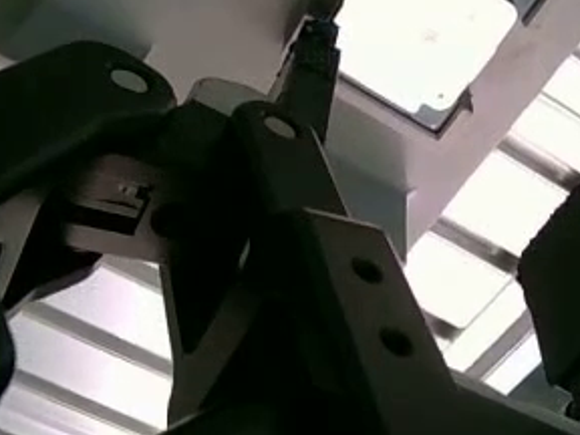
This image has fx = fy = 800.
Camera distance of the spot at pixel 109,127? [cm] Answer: 10.1 cm
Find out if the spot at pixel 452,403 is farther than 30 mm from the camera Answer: yep
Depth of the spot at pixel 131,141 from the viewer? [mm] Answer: 105 mm
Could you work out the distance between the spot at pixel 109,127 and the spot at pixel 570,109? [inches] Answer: 7.5 in
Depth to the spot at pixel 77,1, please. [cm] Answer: 24.3 cm
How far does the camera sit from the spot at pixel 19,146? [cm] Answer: 9.0 cm
